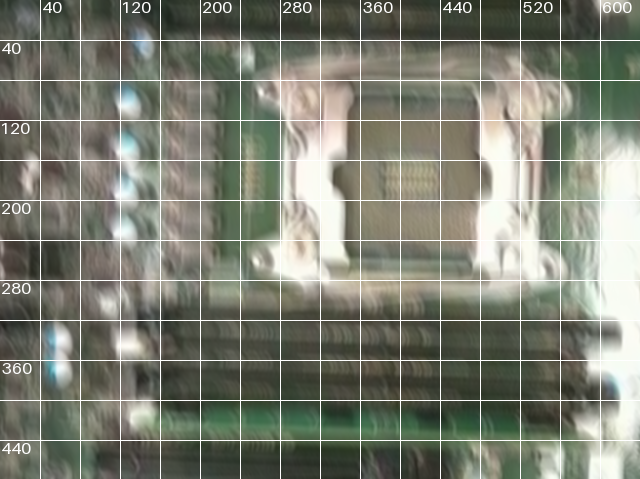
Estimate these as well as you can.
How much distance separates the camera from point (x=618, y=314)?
0.221 m

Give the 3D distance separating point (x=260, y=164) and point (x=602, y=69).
0.117 m

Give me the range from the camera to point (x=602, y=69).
0.222 m

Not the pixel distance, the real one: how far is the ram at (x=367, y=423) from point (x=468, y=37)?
0.127 m

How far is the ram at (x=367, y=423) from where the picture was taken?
0.211 m

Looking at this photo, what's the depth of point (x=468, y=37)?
0.223 m

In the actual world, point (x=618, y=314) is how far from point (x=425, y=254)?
0.067 m

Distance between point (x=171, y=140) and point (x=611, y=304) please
0.155 m

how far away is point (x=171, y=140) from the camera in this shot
0.236 m

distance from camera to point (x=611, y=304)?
0.221 m

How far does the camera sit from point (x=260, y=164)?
0.233 m

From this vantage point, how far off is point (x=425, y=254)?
0.225 m

